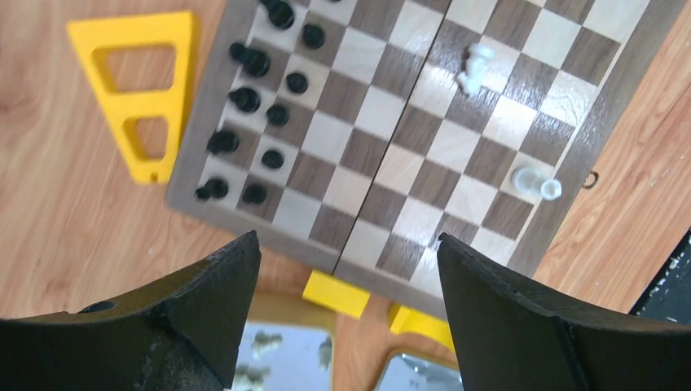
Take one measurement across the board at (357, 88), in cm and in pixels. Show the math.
Physical span ~ 28.5 cm
Edges: (216, 36), (586, 174)
Apparent span = sqrt((586 - 216)**2 + (174 - 36)**2) = 395 px
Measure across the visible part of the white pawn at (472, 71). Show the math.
Physical span ~ 3.3 cm
Edges: (463, 92), (484, 46)
Apparent span = sqrt((484 - 463)**2 + (92 - 46)**2) = 51 px
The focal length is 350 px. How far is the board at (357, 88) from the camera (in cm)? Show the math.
Distance from the camera = focal length * physical span / apparent span = 350 * 28.5 / 395 = 25.3 cm
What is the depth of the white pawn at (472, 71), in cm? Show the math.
Distance from the camera = focal length * physical span / apparent span = 350 * 3.3 / 51 = 22.6 cm
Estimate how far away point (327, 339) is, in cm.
31.5
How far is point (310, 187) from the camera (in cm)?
26.5
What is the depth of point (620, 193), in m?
0.28
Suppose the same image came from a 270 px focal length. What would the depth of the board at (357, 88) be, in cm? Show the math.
Distance from the camera = focal length * physical span / apparent span = 270 * 28.5 / 395 = 19.5 cm
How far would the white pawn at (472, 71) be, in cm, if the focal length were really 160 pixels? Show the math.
Distance from the camera = focal length * physical span / apparent span = 160 * 3.3 / 51 = 10.4 cm
